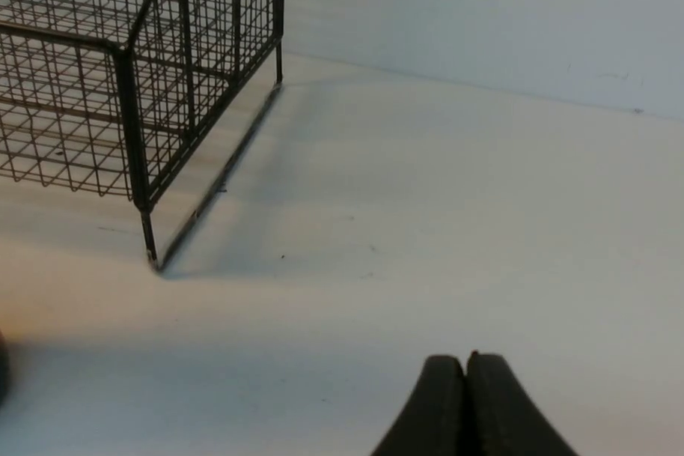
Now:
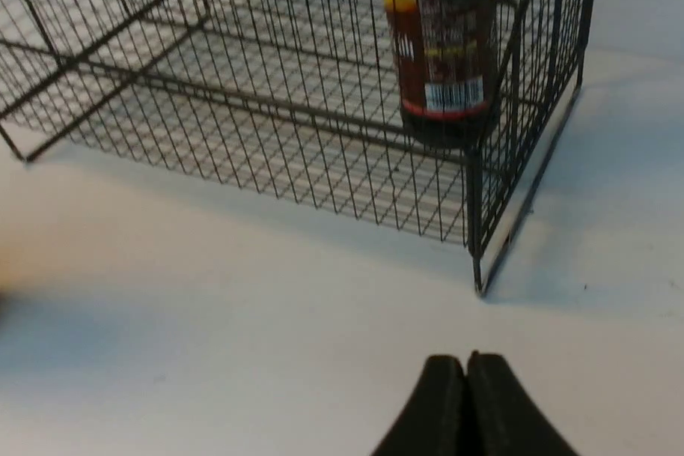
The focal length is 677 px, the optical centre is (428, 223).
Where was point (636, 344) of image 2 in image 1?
[336, 305]
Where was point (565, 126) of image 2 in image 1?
[265, 117]
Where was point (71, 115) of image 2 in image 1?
out of view
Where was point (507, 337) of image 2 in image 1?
[187, 309]
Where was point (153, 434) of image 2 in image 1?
out of view
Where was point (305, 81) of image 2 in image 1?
out of view
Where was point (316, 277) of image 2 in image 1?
out of view
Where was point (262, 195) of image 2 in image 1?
out of view
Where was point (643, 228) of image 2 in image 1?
[345, 202]
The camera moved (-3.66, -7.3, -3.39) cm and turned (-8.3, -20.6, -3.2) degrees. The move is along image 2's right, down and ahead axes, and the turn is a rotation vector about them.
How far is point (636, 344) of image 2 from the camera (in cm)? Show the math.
In image 1: (336, 305)
Lens distortion: small
Without the rotation = (336, 305) rotated by (8.3, 20.6, 3.2) degrees = (581, 208)
Shift in y = 208 - 344 = -136 px
Pixels from centre = 208 - 223 = -15 px
Depth = (focal length * move down - pixels from centre * move ahead) / shift = (677 * (-7.3) - (-15) * (-3.39)) / (-136) = (-4942.1 - 50.85) / (-136) = -4992.95 / (-136) = 36.7 cm
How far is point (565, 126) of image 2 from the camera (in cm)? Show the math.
In image 1: (265, 117)
Lens distortion: small
Without the rotation = (265, 117) rotated by (8.3, 20.6, 3.2) degrees = (520, 13)
Shift in y = 13 - 126 = -113 px
Pixels from centre = 13 - 223 = -210 px
Depth = (focal length * move down - pixels from centre * move ahead) / shift = (677 * (-7.3) - (-210) * (-3.39)) / (-113) = (-4942.1 - 711.9) / (-113) = -5654 / (-113) = 50.0 cm
